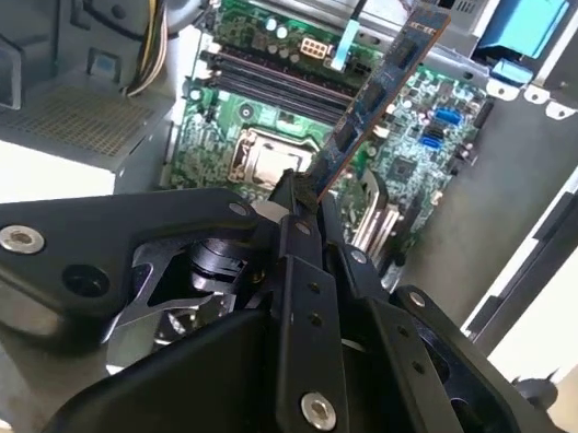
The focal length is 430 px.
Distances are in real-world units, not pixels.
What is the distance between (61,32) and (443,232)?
0.360m

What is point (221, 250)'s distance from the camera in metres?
0.109

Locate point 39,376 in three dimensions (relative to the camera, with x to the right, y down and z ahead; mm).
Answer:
(-35, 23, 61)

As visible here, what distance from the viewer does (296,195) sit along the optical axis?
15.0cm

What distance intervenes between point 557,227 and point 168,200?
23.1cm

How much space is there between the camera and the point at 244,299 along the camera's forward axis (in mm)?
115

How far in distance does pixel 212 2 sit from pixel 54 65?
0.457 feet

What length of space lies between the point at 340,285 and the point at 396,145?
0.952 ft

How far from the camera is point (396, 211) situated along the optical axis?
0.399 metres

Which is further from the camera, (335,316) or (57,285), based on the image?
(335,316)

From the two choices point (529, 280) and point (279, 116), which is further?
point (279, 116)

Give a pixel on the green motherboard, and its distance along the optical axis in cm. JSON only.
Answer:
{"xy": [229, 123], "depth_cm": 37.0}

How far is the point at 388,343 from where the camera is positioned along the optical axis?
0.275ft

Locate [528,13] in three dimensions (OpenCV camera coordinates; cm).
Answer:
(11.0, -9.4, 19.7)

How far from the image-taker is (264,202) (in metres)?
0.136

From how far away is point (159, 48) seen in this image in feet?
1.107

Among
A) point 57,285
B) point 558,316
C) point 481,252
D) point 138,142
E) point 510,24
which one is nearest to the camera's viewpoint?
point 57,285

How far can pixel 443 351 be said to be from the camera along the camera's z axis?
102 millimetres
